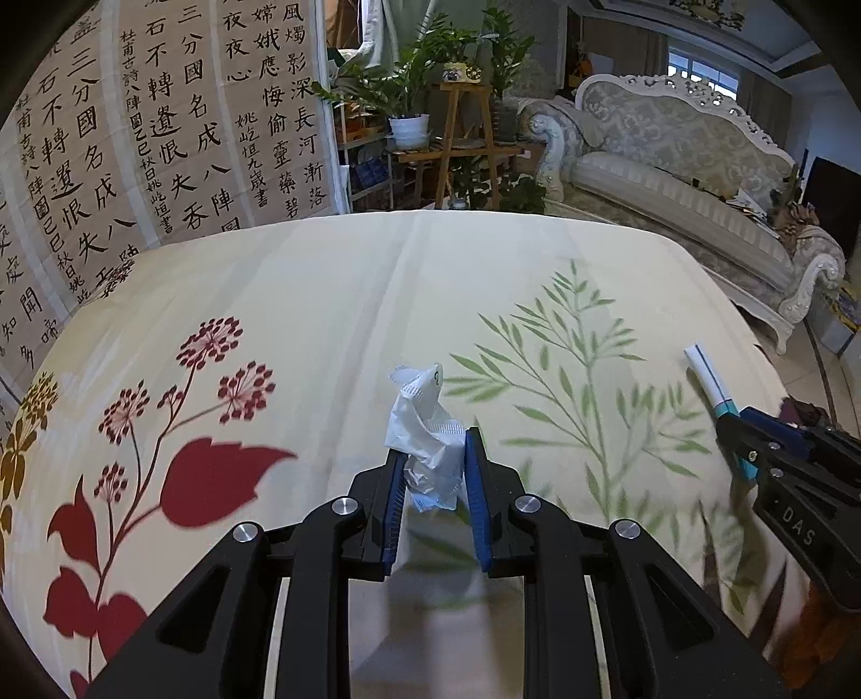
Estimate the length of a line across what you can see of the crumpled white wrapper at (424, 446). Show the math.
Actual size ≈ 5.1 cm
Endpoints: (421, 511), (428, 368)
Size in pixels = √((428 - 421)² + (511 - 368)²) = 143 px
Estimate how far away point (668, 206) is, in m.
1.088
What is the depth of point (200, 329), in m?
0.206
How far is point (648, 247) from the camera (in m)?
0.281
